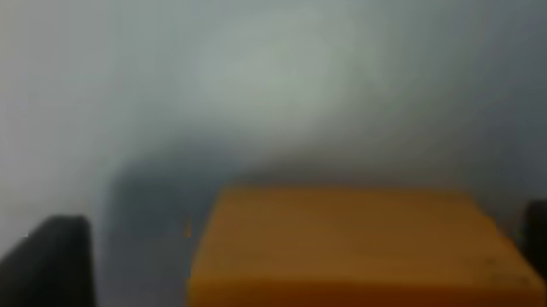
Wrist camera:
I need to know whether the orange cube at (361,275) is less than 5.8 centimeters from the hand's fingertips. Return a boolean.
True
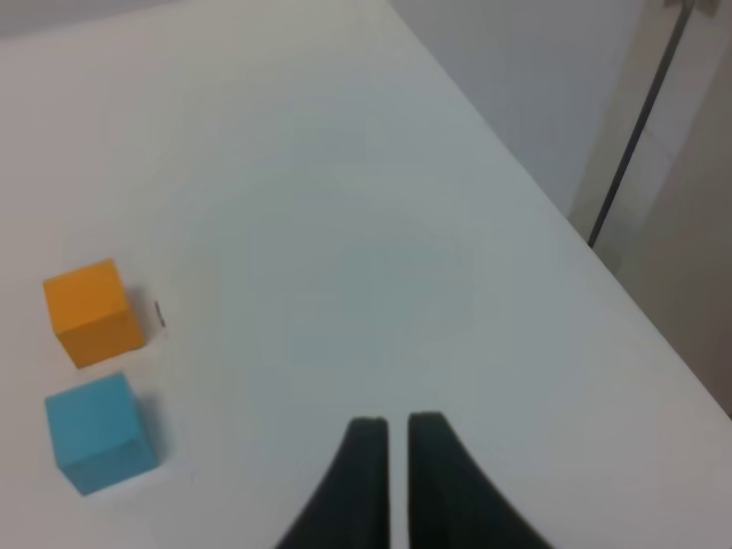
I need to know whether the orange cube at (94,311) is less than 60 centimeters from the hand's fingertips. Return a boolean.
True
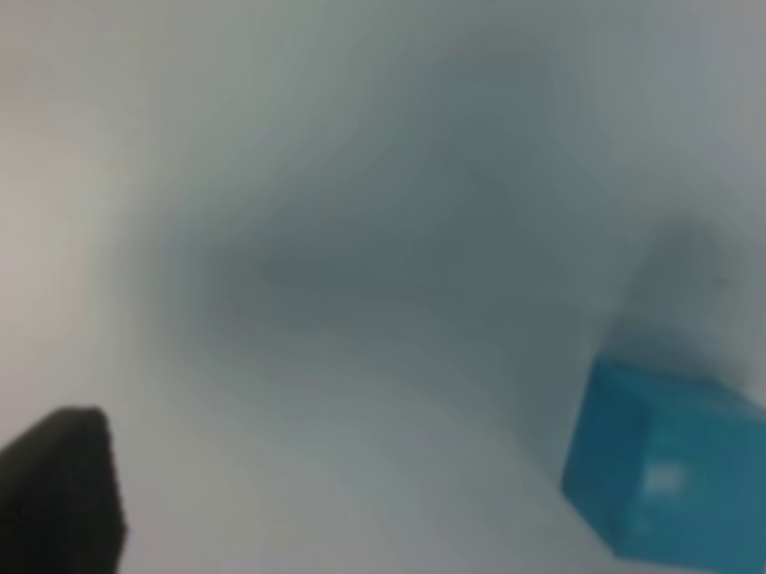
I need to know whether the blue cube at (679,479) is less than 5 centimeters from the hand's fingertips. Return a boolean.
False
